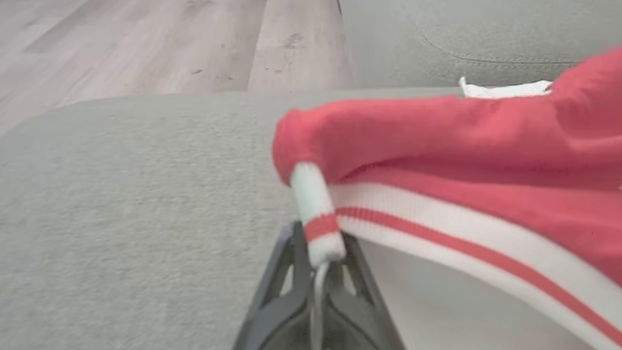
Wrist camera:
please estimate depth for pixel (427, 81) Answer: Somewhere near 53.3 cm.
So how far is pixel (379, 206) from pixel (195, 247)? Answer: Approximately 10.4 cm.
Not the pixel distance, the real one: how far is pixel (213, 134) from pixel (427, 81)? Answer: Just about 32.3 cm.
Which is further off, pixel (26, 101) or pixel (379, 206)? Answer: I'd go with pixel (26, 101).
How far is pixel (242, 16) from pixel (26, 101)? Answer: Estimated: 80.2 cm.
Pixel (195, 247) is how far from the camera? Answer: Its depth is about 20.5 cm.
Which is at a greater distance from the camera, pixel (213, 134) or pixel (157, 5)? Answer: Pixel (157, 5) is deeper.
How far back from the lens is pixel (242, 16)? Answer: It's 169.8 cm away.
